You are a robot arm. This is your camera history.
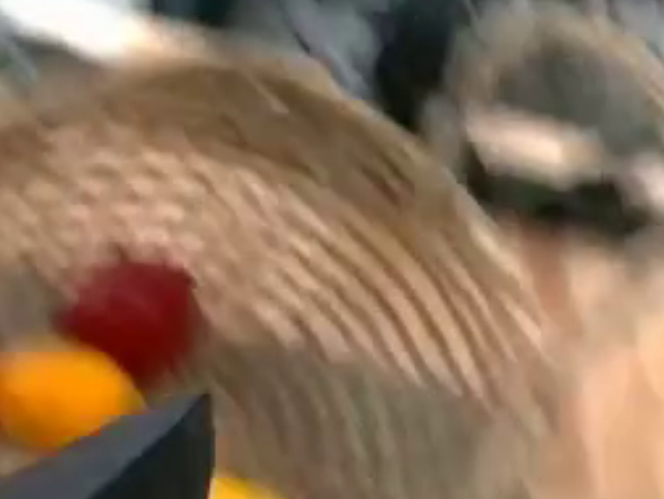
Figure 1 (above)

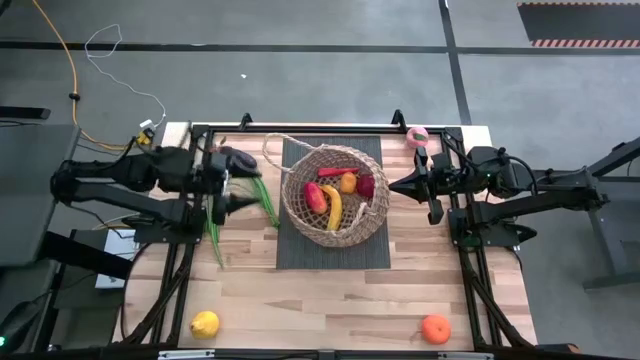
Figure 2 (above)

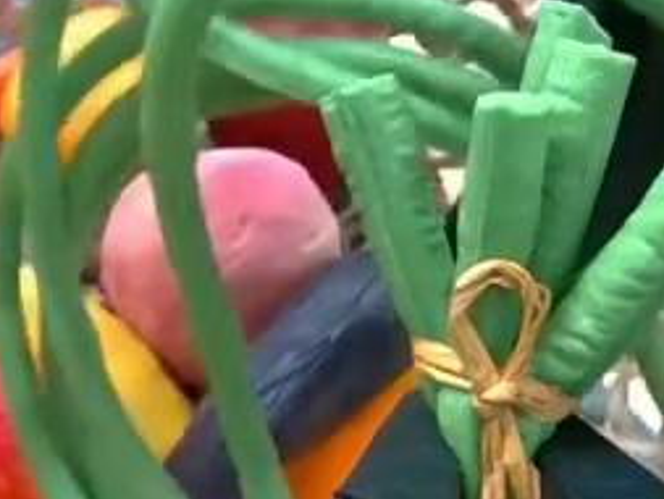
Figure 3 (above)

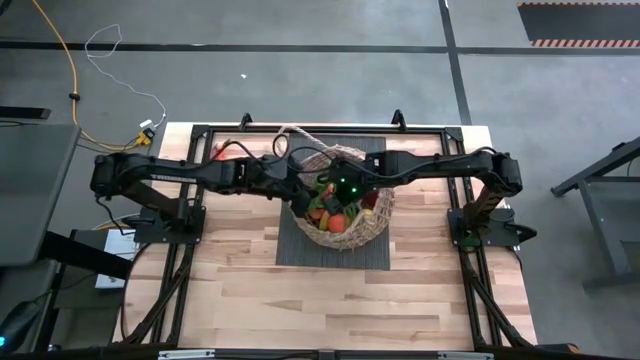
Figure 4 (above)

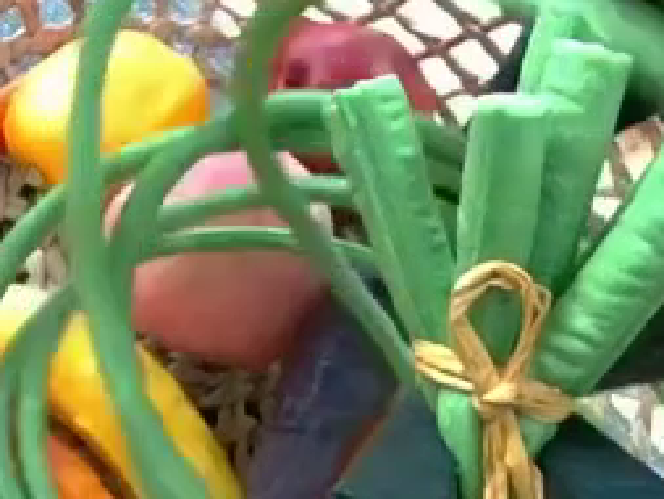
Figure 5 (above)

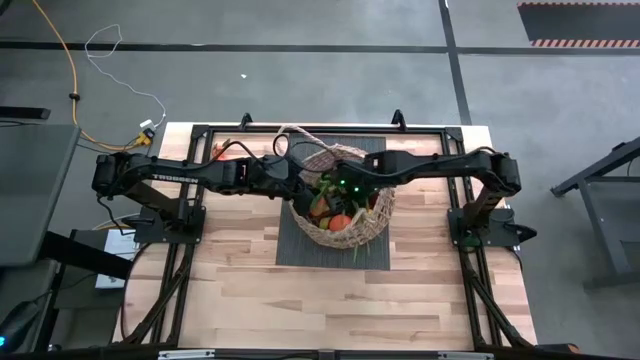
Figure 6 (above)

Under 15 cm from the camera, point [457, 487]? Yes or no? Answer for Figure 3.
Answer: Yes.
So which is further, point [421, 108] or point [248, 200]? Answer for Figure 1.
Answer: Point [421, 108].
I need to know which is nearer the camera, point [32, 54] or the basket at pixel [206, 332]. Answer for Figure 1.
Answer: The basket at pixel [206, 332] is closer to the camera.
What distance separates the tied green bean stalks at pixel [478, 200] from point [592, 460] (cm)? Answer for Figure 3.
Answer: Roughly 3.0 cm in a straight line.
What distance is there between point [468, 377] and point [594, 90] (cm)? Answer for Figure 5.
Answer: Estimated: 3.5 cm.
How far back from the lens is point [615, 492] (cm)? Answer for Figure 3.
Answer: Roughly 7.3 cm.
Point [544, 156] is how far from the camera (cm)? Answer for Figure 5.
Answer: I'd estimate 9.2 cm.
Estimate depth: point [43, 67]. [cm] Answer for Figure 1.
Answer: Estimated at 78.9 cm.
